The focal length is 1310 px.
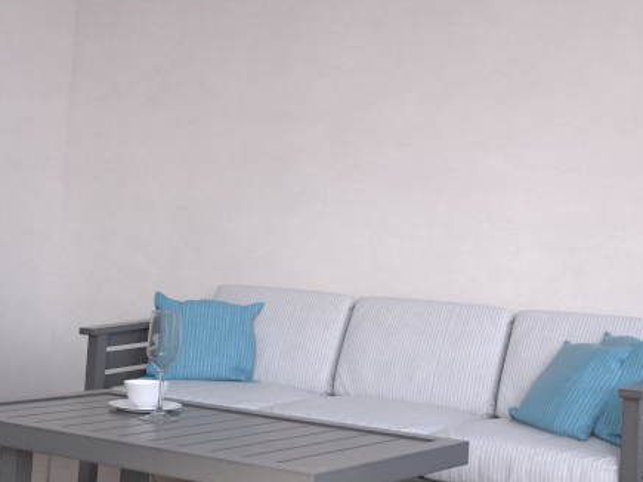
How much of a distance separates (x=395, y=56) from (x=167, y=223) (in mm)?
1319

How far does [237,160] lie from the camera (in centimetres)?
558

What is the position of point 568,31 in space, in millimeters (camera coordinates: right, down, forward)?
(906, -767, 4732)

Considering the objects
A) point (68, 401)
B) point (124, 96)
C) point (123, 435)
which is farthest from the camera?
point (124, 96)

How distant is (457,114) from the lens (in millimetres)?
4984

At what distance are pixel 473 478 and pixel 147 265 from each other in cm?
230

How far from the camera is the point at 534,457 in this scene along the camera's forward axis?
3.88m

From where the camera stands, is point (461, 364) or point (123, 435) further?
point (461, 364)

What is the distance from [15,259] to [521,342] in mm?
2484

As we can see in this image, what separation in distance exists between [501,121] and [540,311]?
2.49 feet

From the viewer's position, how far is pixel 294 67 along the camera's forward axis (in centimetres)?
542

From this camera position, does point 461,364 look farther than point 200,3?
No

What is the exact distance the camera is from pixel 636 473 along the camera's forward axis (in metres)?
3.71

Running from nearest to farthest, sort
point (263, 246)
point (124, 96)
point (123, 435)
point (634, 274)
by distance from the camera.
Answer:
point (123, 435), point (634, 274), point (263, 246), point (124, 96)

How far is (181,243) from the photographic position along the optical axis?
5734 millimetres

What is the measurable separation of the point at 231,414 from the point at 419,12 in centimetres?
205

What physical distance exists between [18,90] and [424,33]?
193 centimetres

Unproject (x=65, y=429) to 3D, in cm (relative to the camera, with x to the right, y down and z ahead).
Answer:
(-62, 45, 327)

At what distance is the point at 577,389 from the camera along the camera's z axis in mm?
4024

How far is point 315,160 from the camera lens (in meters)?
5.35

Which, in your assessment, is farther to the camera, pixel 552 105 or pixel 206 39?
pixel 206 39

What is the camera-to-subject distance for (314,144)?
17.6 ft

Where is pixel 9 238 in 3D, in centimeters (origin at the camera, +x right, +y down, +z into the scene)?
(-137, -1, 589)
